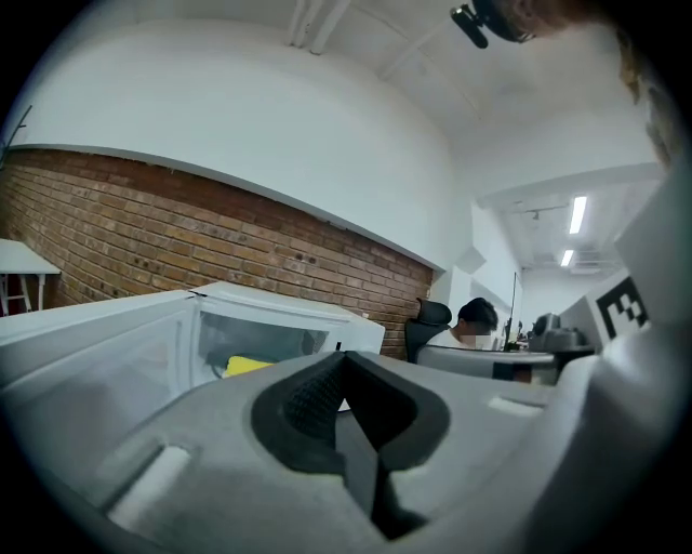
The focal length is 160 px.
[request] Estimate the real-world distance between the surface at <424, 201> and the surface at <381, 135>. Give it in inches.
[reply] That's roughly 22.0 inches.
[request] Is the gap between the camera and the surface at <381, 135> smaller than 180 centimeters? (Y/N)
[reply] Y.
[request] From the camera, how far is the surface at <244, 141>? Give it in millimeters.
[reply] It's about 532 millimeters away.
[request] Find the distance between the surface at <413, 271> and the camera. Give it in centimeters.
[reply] That's 121.5 centimeters.
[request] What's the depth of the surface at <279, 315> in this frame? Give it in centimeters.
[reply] 31.4 centimeters or so.
